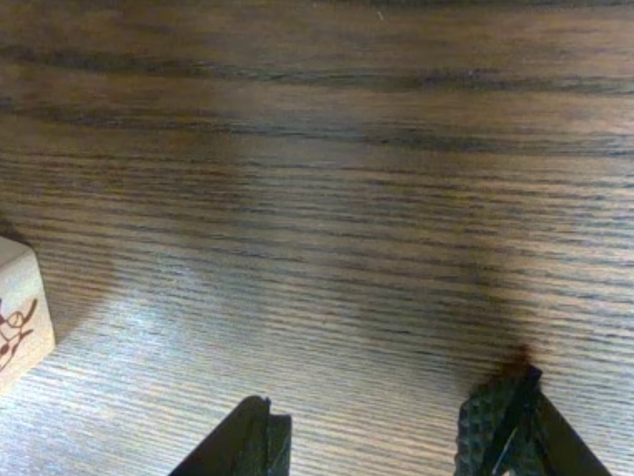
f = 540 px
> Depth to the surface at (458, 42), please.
approximately 7 cm
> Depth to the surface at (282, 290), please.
approximately 10 cm
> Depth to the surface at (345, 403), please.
approximately 11 cm
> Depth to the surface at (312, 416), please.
approximately 12 cm
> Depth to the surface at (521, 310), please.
approximately 9 cm
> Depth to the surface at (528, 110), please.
approximately 7 cm
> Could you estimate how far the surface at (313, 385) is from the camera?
approximately 11 cm
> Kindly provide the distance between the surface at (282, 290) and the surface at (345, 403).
approximately 3 cm
